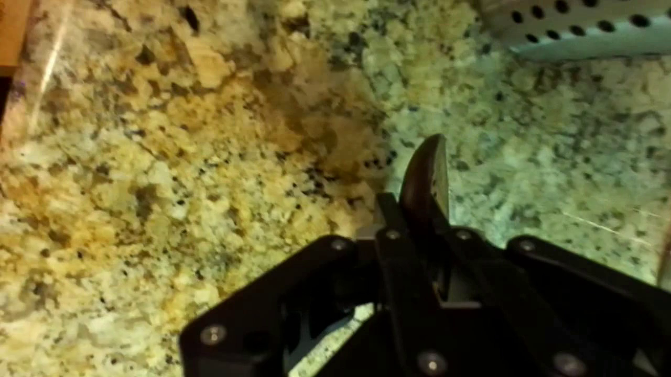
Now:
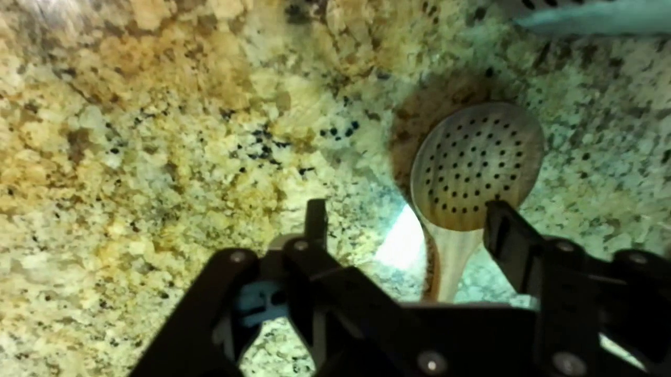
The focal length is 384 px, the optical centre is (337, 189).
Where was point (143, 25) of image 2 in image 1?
[206, 84]
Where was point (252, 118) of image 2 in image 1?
[305, 157]
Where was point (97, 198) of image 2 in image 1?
[164, 250]
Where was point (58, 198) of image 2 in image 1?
[127, 255]
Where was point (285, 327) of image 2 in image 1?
hidden
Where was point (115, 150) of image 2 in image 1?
[181, 201]
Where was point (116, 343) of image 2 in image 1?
out of view
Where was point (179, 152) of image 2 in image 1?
[240, 196]
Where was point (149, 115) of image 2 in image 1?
[212, 165]
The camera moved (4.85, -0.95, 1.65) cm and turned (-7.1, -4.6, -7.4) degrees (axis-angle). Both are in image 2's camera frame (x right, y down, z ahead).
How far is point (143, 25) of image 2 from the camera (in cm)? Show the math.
Same point in image 1: (206, 84)
Lens distortion: small
Corrected for the turn = (206, 84) rotated by (7.1, 4.6, 7.4) degrees = (252, 19)
Disparity in x = 252 - 143 = 109 px
Pixels from centre = 252 - 337 = -85 px
Depth = (focal length * move right - pixels from centre * move ahead) / disparity = (384 * 4.85 - (-85) * 1.65) / 109 = (1862.4 - (-140.25)) / 109 = 2002.65 / 109 = 18.4 cm
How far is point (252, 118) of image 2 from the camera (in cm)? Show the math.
Same point in image 1: (305, 157)
Lens distortion: small
Corrected for the turn = (305, 157) rotated by (7.1, 4.6, 7.4) degrees = (343, 107)
Disparity in x = 343 - 252 = 91 px
Pixels from centre = 343 - 337 = 6 px
Depth = (focal length * move right - pixels from centre * move ahead) / disparity = (384 * 4.85 - 6 * 1.65) / 91 = (1862.4 - 9.9) / 91 = 1852.5 / 91 = 20.4 cm
